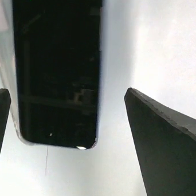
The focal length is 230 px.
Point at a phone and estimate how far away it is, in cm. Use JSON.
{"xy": [55, 56], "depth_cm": 19.8}
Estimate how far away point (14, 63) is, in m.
0.212
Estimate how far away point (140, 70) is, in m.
0.201
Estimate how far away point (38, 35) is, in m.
0.194
